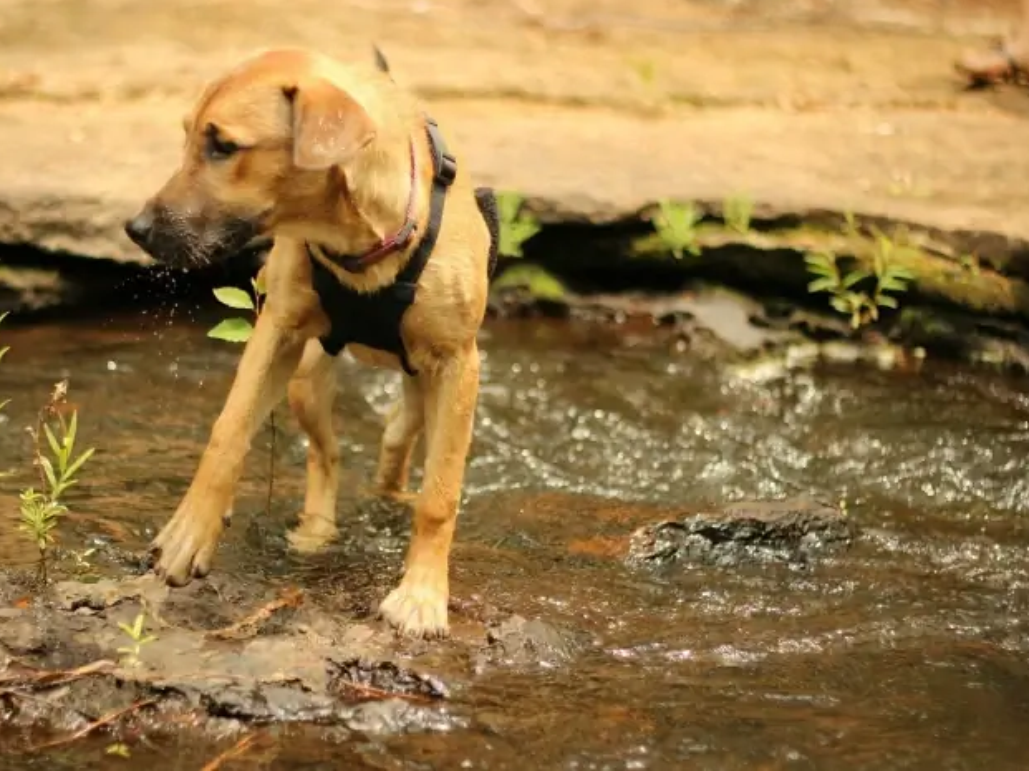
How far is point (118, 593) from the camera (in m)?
3.891
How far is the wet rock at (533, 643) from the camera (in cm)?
396.1
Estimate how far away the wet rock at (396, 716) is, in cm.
357.8
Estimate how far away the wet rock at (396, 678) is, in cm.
370.1
